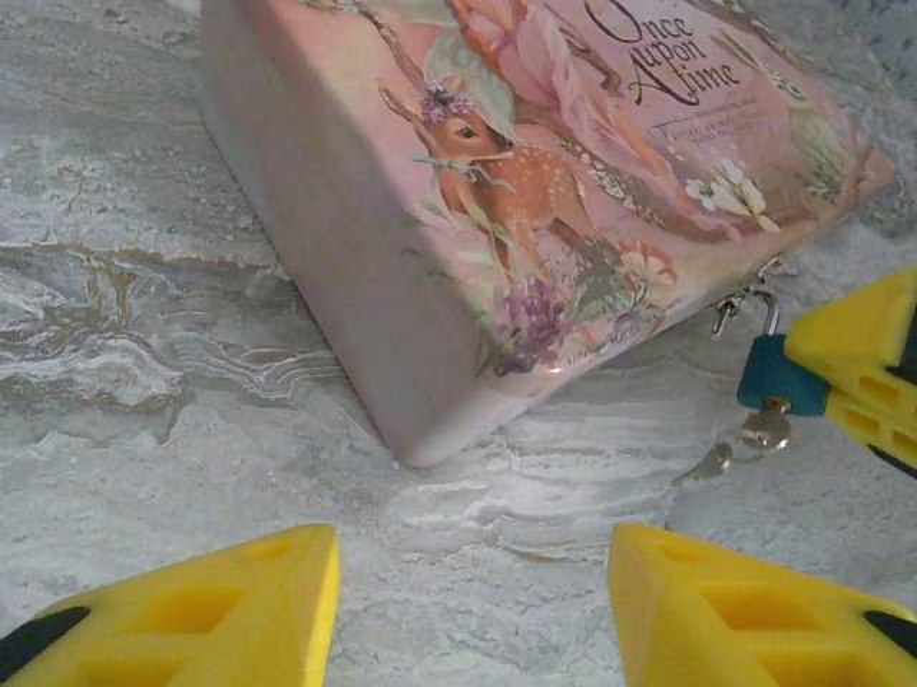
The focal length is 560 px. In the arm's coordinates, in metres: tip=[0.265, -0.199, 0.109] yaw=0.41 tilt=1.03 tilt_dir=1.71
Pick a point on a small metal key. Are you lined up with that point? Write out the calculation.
Small metal key: pixel (762, 427)
Going straight down, the gripper lands at: (348, 605)
Error right in the picture ≈ 0.111 m
Error up in the picture ≈ 0.050 m
Picture right, in the arm's axes = (cos(yaw), sin(yaw)) = (cos(0.41), sin(0.41)) = (0.917, 0.399)
Picture up, in the arm's axes = (-sin(yaw), cos(yaw)) = (-0.399, 0.917)
Move = error right · picture right + error up · picture up = 0.111 · (0.917, 0.399) + 0.050 · (-0.399, 0.917) = (0.082, 0.090) m
Goal = tip + move = (0.265, -0.199) + (0.082, 0.090) = (0.347, -0.109) m
Distance to move = √(0.082² + 0.090²) = 0.122 m
Lined up (within 0.02 m)? 0.122 ≥ 0.02, so no
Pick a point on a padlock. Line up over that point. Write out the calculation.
Padlock: pixel (774, 381)
Going straight down, the gripper lands at: (348, 605)
Error right in the picture ≈ 0.110 m
Error up in the picture ≈ 0.061 m
Picture right, in the arm's axes = (cos(yaw), sin(yaw)) = (cos(0.41), sin(0.41)) = (0.917, 0.399)
Picture up, in the arm's axes = (-sin(yaw), cos(yaw)) = (-0.399, 0.917)
Move = error right · picture right + error up · picture up = 0.110 · (0.917, 0.399) + 0.061 · (-0.399, 0.917) = (0.077, 0.100) m
Goal = tip + move = (0.265, -0.199) + (0.077, 0.100) = (0.342, -0.099) m
Distance to move = √(0.077² + 0.100²) = 0.126 m
Lined up already (within 0.02 m)? 0.126 ≥ 0.02, so no
